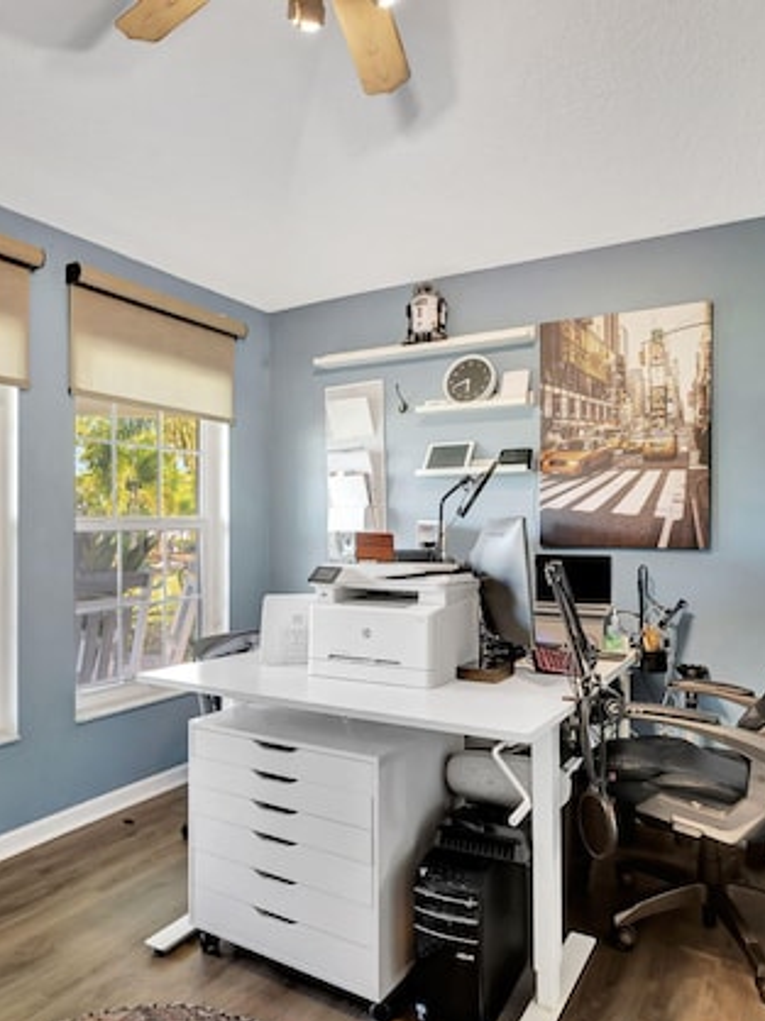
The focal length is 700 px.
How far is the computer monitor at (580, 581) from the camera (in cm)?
278.7
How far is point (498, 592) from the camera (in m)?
1.992
